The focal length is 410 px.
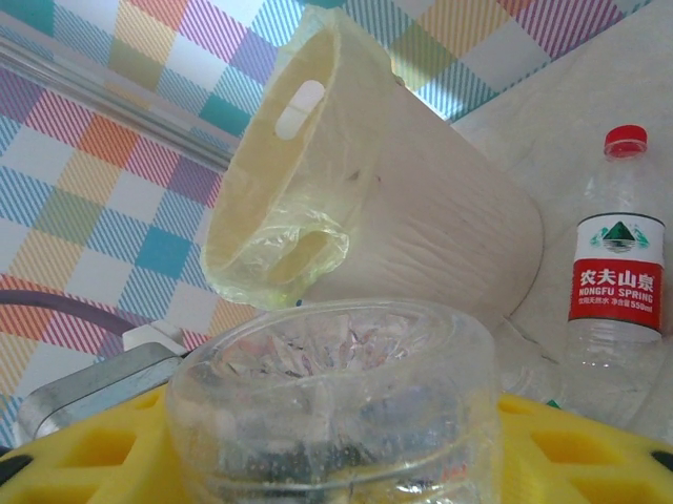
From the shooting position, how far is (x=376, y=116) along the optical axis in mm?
325

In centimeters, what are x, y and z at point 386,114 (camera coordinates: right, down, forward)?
(4.4, -11.2, 33.3)

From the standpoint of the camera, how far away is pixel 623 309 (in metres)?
0.306

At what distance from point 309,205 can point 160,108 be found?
0.680m

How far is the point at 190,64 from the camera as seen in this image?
2.339ft

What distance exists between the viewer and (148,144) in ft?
2.799

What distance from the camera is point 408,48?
1.952 feet

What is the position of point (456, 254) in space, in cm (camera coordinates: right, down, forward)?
(11.6, 0.1, 38.3)

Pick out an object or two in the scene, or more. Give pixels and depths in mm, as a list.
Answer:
- red-capped bottle [620,274]: 315 mm

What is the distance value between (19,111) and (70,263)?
0.289 meters

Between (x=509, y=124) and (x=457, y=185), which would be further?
(x=509, y=124)

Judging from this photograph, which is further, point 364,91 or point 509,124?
point 509,124

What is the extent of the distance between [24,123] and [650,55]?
93.5 centimetres

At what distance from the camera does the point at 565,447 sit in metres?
0.068

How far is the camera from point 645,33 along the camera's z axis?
446mm

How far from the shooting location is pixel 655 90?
411 mm

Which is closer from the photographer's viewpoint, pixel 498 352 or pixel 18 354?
pixel 498 352
